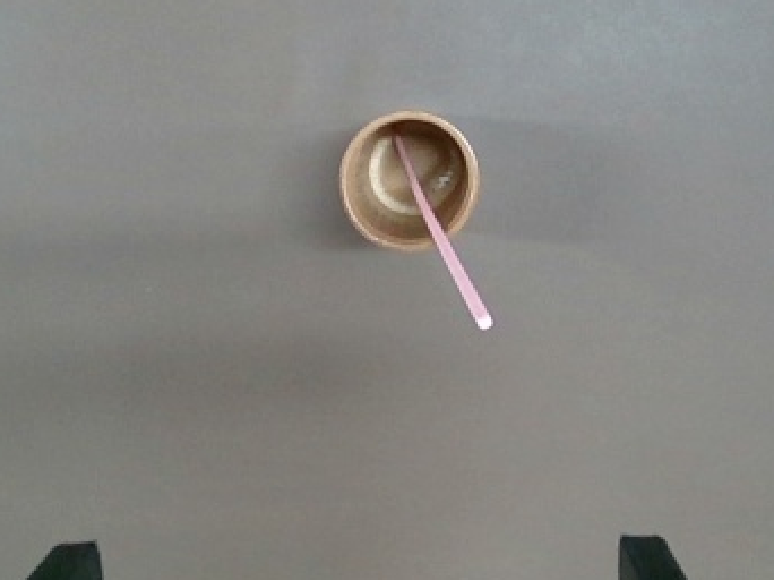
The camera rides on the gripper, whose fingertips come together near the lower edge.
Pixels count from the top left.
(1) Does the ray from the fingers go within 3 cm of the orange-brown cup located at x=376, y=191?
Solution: no
